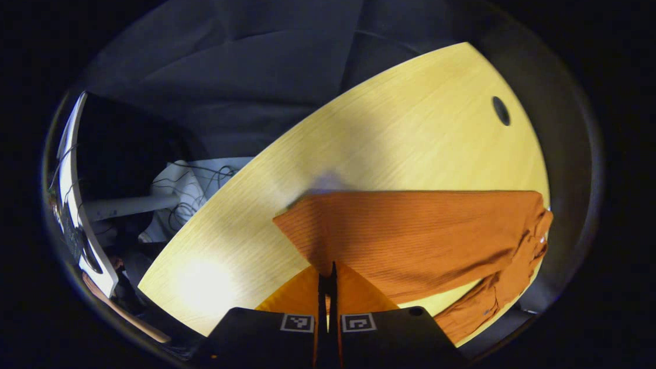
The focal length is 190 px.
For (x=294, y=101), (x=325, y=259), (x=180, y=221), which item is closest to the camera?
(x=325, y=259)

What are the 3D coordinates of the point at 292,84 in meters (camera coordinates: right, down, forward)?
(-0.111, -0.357, 0.504)

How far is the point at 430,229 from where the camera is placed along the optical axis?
144 millimetres

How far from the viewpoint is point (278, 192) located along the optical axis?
0.131 metres

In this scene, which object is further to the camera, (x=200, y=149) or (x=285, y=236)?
(x=200, y=149)

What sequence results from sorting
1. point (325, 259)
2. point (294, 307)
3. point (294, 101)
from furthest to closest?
point (294, 101) → point (325, 259) → point (294, 307)

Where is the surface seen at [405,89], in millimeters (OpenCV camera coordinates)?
(71, -100, 142)

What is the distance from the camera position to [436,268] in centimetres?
14.9

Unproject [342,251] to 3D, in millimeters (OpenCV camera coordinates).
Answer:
(11, 58, 134)

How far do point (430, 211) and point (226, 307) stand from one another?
22.7 centimetres

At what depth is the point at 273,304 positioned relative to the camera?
76mm

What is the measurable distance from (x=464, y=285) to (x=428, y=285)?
84 mm

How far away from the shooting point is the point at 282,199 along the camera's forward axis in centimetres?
13.1

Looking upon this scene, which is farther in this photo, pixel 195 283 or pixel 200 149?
pixel 200 149

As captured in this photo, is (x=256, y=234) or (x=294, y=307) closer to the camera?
(x=294, y=307)

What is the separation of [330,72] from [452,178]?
47.8 centimetres

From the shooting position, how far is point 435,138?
146 mm

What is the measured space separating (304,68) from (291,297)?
55.1 centimetres

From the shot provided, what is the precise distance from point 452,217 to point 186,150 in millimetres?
1167

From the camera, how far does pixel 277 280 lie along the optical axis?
135 millimetres

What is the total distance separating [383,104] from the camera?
139 mm

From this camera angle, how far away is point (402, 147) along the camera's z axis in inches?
5.58

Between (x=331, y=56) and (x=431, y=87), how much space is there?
0.352 meters
